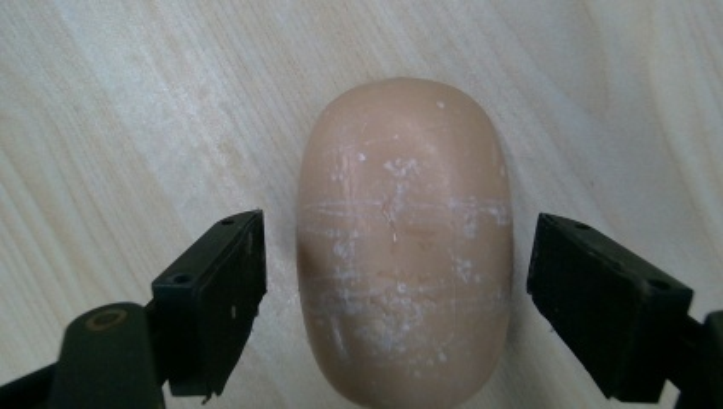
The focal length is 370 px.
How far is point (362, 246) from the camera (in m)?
0.093
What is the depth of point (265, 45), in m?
0.115
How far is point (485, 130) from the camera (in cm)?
9.9
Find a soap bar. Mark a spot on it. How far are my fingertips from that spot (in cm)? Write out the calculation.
Where the fingertips would meet: at (389, 232), depth ≈ 11.2 cm
Soap bar: at (404, 213), depth ≈ 9.2 cm
Ahead = object depth − fingertip depth = 9.2 − 11.2 = -2.0 cm
Right of the fingertips ≈ 0.2 cm
Down from the fingertips ≈ -0.6 cm
Distance = √(ahead² + right² + down²) = √((-2.0)² + 0.2² + (-0.6)²) = 2.1 cm
